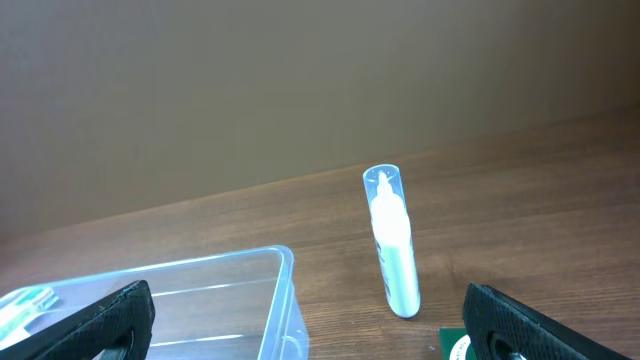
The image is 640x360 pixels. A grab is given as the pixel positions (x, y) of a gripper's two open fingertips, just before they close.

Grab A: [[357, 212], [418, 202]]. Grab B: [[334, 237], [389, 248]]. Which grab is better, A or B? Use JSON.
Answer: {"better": "A", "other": "misses"}

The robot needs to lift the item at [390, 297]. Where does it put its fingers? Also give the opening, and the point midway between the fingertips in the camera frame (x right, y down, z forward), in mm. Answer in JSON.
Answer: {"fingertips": [[356, 213], [419, 204]], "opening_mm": 51, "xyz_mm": [58, 25, 267]}

